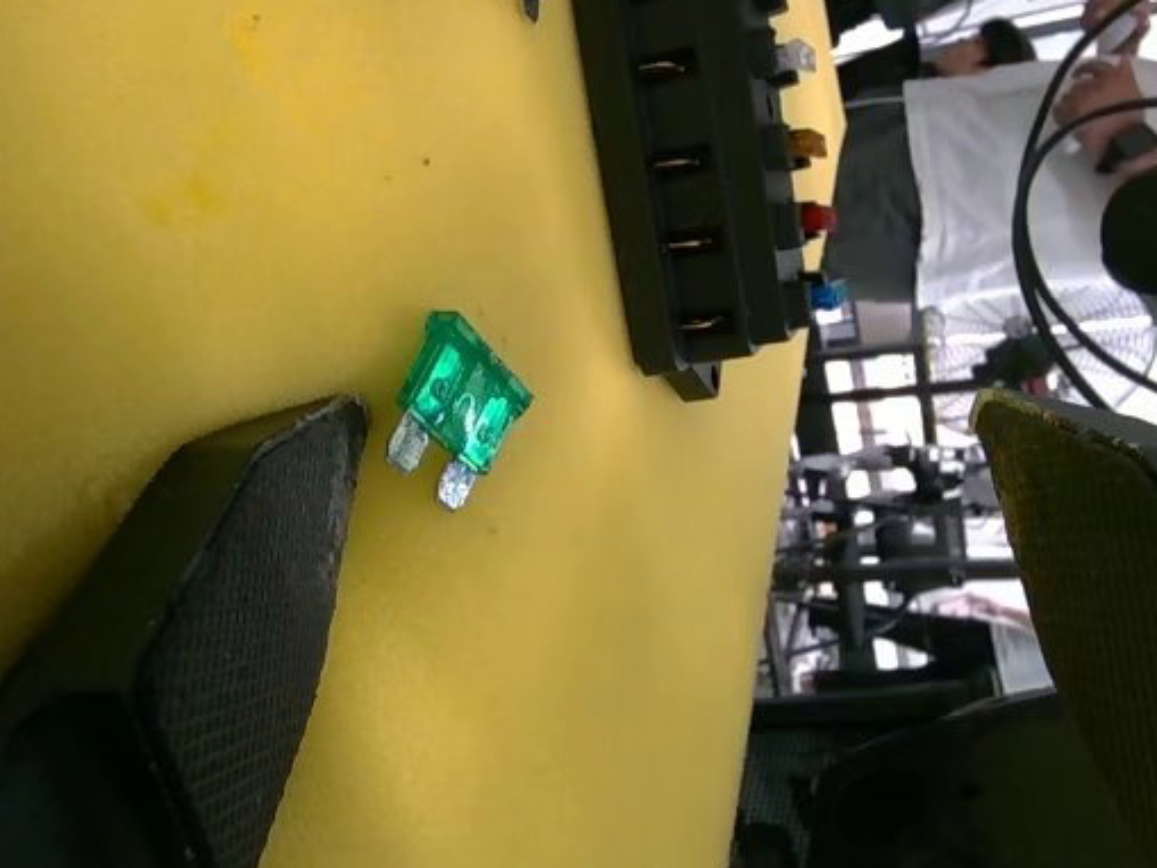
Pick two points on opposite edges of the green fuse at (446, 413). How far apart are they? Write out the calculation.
True span: about 1.8 cm
Opposite edges: (413, 469), (487, 346)
Apparent span = sqrt((487 - 413)^2 + (469 - 346)^2) = 144 px
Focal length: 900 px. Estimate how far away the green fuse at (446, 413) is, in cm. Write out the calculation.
Depth = focal length * true span / apparent span = 900 * 1.8 / 144 = 11.2 cm
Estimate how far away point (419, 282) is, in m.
0.11
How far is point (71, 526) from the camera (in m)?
0.07
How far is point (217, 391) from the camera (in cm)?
8.3
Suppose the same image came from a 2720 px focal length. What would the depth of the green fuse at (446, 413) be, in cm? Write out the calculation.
Depth = focal length * true span / apparent span = 2720 * 1.8 / 144 = 34.0 cm
